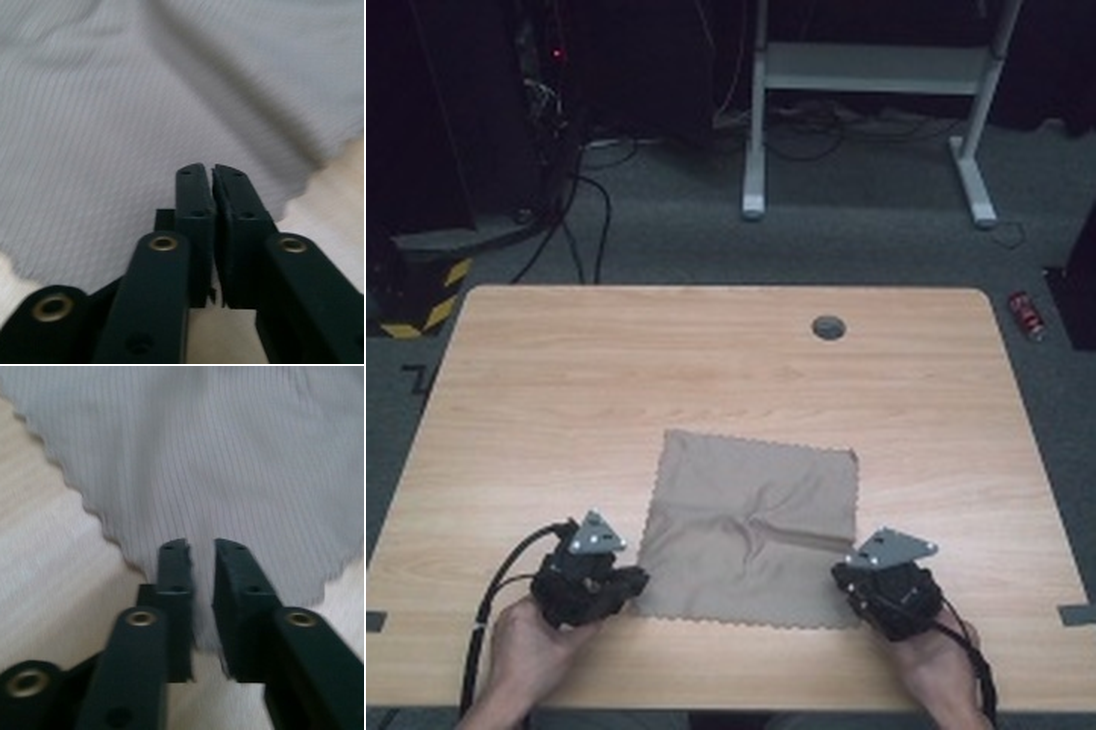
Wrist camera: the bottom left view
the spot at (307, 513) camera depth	14.3 centimetres
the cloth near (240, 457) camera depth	14.8 centimetres
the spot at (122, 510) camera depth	13.0 centimetres
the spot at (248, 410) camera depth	15.8 centimetres
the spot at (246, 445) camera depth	15.1 centimetres
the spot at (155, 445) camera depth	14.4 centimetres
